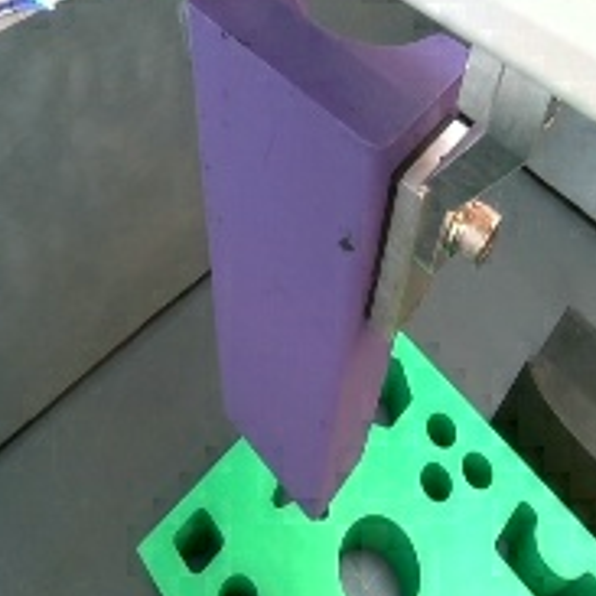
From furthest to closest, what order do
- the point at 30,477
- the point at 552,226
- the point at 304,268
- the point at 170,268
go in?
the point at 552,226 → the point at 170,268 → the point at 30,477 → the point at 304,268

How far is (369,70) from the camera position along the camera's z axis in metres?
0.12

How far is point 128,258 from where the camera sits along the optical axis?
430 millimetres

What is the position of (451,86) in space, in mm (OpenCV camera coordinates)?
(34, -36, 118)

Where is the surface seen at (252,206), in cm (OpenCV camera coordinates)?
(-1.3, -1.9, 14.4)

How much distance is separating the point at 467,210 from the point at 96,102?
37.0 centimetres

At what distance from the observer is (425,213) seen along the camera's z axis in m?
0.11

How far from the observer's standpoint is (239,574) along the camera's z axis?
30.8cm

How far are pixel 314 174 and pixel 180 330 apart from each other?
1.135ft

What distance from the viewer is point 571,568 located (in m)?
0.33

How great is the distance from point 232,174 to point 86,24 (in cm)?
32.9

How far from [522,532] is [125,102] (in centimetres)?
39.2

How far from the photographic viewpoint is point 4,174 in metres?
0.37

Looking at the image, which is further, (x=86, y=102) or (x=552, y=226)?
(x=552, y=226)

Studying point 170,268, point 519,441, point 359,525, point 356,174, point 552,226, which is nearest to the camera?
point 356,174

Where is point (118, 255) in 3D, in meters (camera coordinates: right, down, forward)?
(-0.151, -0.027, 0.425)

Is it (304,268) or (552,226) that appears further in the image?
(552,226)

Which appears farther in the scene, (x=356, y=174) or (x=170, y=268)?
(x=170, y=268)

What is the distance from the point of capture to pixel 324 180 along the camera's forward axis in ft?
0.39

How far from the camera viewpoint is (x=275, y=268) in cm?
15.1

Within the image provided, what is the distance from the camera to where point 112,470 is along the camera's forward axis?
0.38 m

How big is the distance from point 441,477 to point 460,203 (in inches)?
10.87

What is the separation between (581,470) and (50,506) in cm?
38.7
